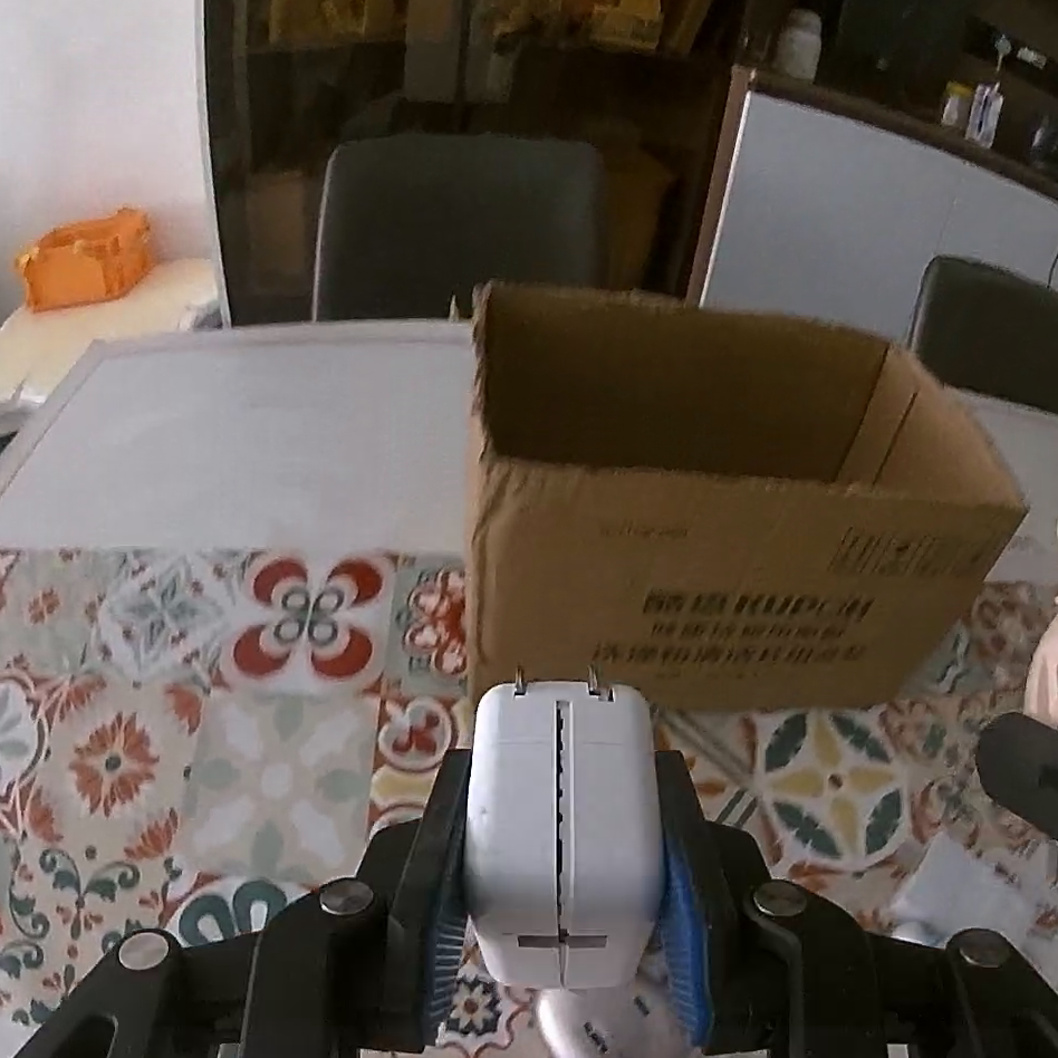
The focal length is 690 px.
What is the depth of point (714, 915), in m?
0.077
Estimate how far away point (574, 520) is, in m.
0.226
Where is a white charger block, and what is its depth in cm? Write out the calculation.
Position in the image: (566, 824)
Endpoints: (467, 835), (660, 835)
Apparent size = 660 − 467 = 193 px
True size ≈ 2.9 cm
Depth = focal length × true size ÷ apparent size = 690 × 2.9 ÷ 193 = 10.4 cm
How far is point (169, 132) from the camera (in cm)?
104.0
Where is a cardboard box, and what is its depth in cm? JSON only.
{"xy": [727, 511], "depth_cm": 22.6}
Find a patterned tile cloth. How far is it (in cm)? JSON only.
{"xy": [113, 743], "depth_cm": 28.4}
